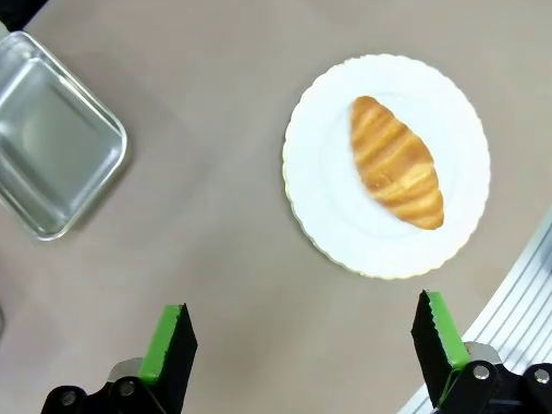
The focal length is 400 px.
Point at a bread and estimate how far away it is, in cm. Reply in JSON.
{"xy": [395, 160], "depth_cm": 35.1}
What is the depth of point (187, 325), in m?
0.133
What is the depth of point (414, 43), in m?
0.388
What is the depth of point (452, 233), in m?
0.381
